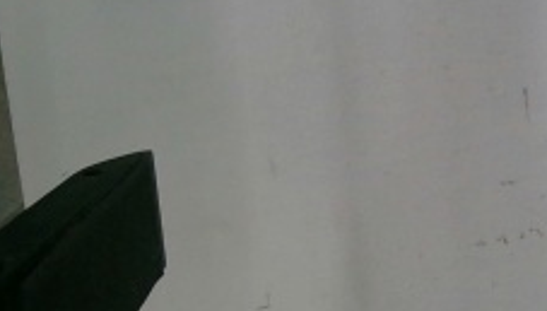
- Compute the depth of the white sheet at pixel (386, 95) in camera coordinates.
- About 9.5 inches.
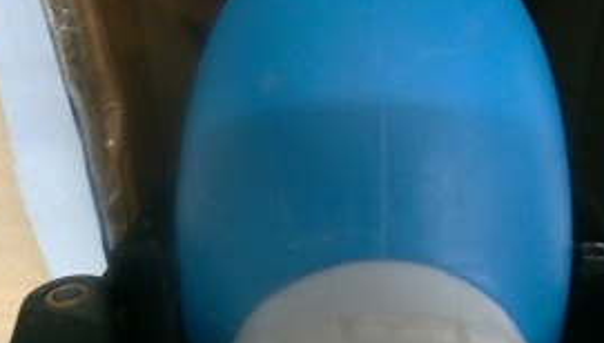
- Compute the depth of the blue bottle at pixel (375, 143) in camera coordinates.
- About 2.6 inches.
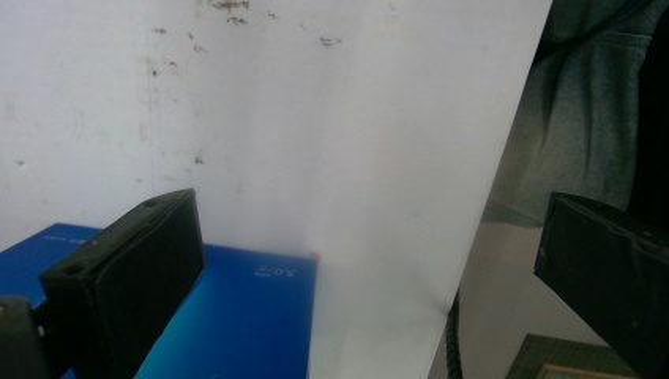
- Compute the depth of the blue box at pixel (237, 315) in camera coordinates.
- About 9.7 inches.
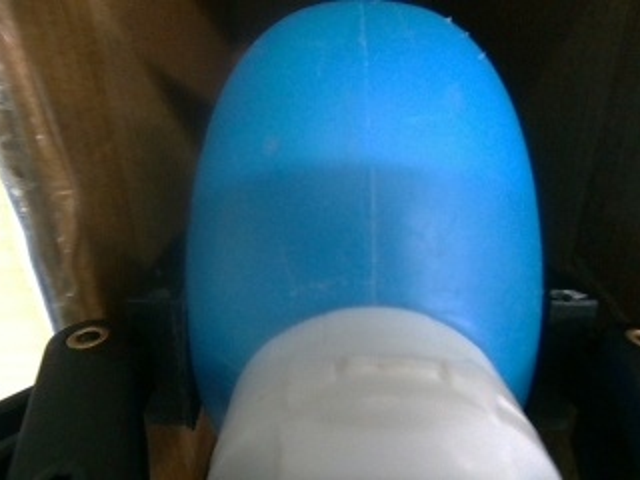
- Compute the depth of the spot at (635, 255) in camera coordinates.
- About 3.0 inches.
